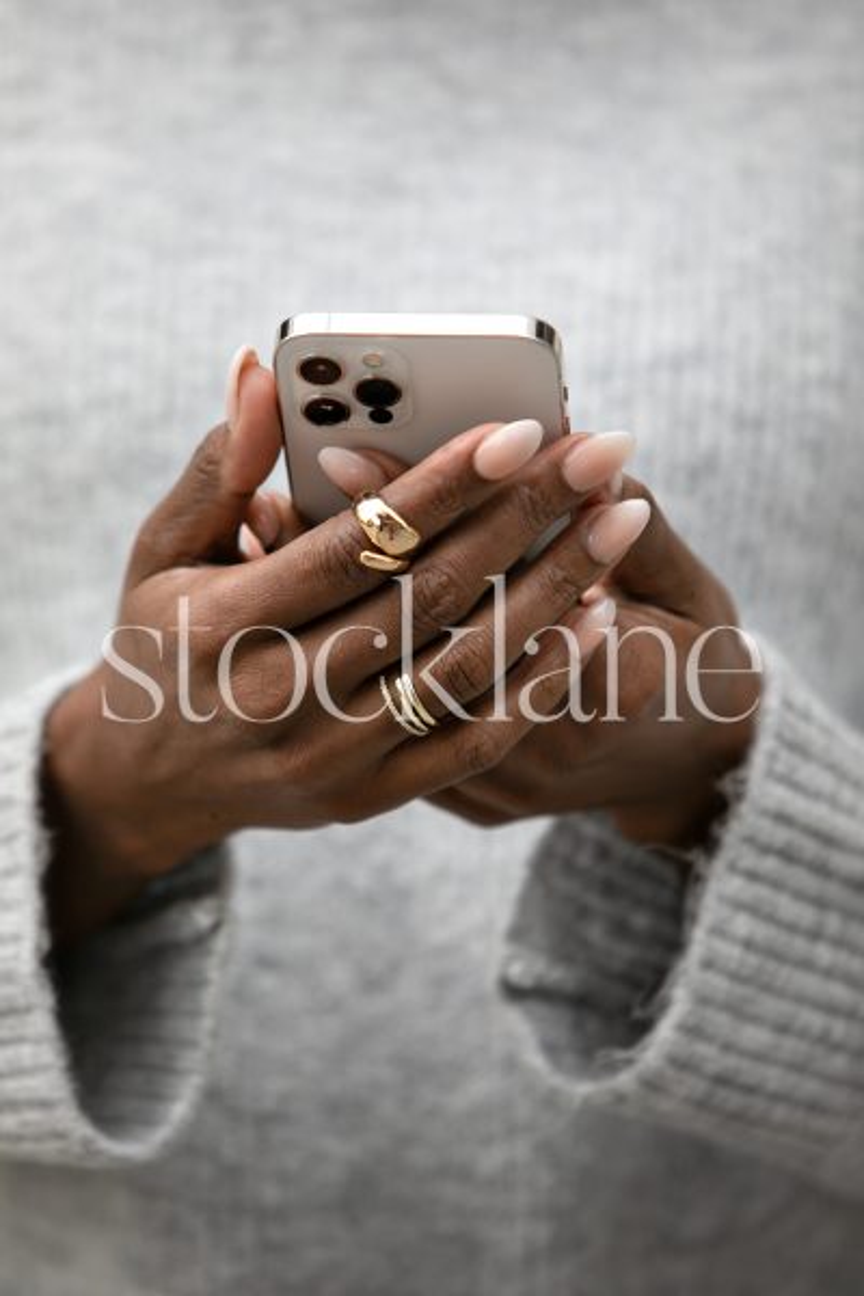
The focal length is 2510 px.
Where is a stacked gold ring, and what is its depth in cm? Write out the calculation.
Location: (385, 534)
Edges: (366, 491), (402, 571)
Span in the image = √((402 - 366)² + (571 - 491)²) = 88 px
Physical span ≈ 2.1 cm
Distance from the camera = focal length · physical span / span in the image = 2510 · 2.1 / 88 = 59.9 cm
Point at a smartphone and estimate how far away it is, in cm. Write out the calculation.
Location: (407, 387)
Edges: (281, 411), (562, 359)
Span in the image = √((562 - 281)² + (411 - 359)²) = 286 px
Physical span ≈ 7.0 cm
Distance from the camera = focal length · physical span / span in the image = 2510 · 7.0 / 286 = 61.4 cm
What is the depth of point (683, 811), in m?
0.731
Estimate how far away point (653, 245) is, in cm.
85.6
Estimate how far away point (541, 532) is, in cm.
61.9
